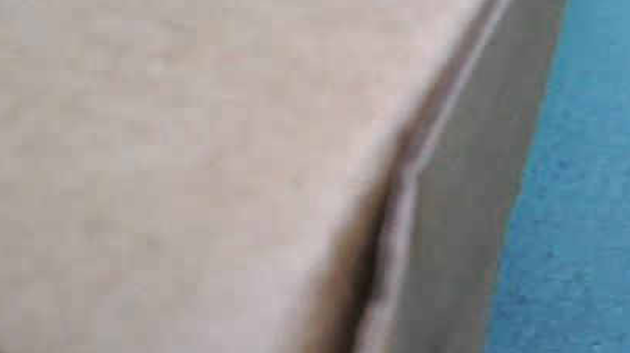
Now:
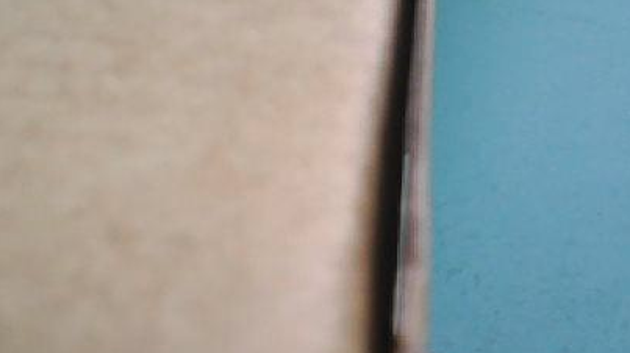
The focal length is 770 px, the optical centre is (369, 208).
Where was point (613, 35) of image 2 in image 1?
out of view
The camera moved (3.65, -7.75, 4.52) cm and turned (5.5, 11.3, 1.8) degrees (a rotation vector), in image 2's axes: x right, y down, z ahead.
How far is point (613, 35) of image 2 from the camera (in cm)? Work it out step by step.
Same point in image 1: out of view, so can't triangulate
Depth by eye: about 40.9 cm
